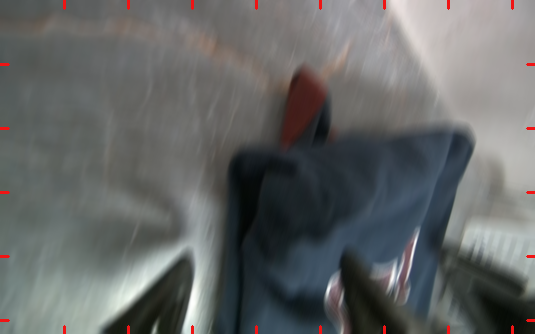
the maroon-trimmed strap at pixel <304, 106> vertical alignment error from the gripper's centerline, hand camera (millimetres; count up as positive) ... +63
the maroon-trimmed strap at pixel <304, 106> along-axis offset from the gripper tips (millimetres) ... 61
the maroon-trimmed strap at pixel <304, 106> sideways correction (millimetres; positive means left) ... -26
